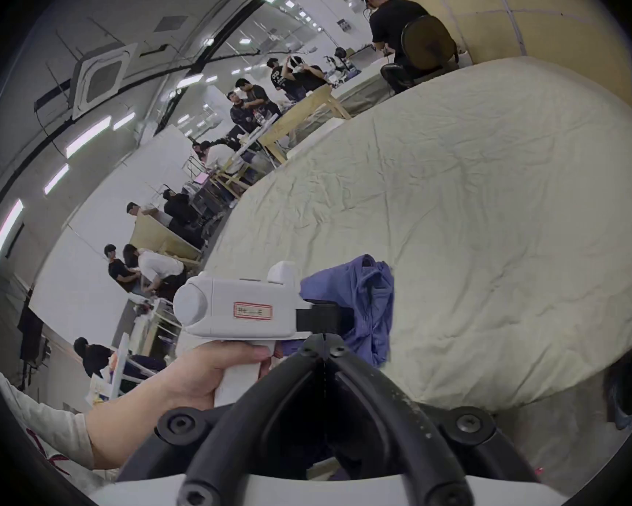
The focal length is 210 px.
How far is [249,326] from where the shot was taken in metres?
0.19

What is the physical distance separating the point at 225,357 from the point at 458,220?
38.7 cm

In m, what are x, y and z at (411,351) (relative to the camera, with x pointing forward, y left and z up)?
(0.247, -0.130, -0.138)

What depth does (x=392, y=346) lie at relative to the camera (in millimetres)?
270

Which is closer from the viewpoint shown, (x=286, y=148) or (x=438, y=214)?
(x=438, y=214)

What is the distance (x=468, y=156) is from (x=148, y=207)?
4109mm

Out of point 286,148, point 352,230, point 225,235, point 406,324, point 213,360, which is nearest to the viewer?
point 213,360

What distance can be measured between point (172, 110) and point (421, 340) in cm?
848.4

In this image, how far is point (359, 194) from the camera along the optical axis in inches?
20.36

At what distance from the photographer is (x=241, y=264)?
2.477ft

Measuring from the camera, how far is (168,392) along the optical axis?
0.15 metres

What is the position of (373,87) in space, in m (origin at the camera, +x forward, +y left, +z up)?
(1.460, -0.513, 1.523)

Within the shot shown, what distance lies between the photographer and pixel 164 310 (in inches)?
87.94

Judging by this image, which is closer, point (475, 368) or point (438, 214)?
point (475, 368)

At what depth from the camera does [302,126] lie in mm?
1802

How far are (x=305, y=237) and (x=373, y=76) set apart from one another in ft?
6.05

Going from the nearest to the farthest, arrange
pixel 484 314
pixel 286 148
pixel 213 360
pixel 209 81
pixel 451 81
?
1. pixel 213 360
2. pixel 484 314
3. pixel 451 81
4. pixel 286 148
5. pixel 209 81

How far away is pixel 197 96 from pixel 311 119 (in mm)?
6478

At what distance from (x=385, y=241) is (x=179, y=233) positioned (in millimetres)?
3860

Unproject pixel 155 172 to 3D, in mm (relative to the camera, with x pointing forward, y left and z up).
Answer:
(4203, 4305, 2086)

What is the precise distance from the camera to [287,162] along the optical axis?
1.15 meters

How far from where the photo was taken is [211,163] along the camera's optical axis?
2.94 metres

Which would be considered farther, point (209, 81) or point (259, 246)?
point (209, 81)
